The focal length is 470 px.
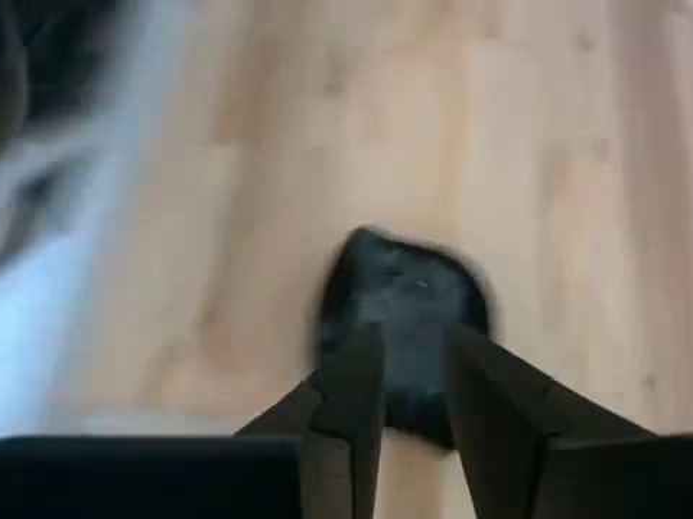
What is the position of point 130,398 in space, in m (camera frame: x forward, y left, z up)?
(0.244, 0.110, -0.071)

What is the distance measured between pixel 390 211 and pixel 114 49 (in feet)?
0.730

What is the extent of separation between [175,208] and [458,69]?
0.193 m

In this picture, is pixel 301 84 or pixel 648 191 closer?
pixel 648 191

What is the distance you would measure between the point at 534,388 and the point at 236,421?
195 millimetres

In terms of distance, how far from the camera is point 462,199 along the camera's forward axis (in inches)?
10.33

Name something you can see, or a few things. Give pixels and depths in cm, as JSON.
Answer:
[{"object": "loose plate", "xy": [404, 294], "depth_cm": 22.8}]

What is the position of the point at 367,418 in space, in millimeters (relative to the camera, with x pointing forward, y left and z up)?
(68, -3, -23)

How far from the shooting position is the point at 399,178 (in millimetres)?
271

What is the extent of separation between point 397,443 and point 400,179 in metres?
0.143

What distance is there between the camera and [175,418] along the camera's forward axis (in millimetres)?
238

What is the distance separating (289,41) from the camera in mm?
313

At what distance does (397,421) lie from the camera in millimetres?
215

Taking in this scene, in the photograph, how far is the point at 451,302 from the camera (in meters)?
0.224

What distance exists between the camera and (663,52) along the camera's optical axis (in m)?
0.282

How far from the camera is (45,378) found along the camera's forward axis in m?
0.252

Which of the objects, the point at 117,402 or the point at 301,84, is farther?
the point at 301,84

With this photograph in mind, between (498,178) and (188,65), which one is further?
(188,65)
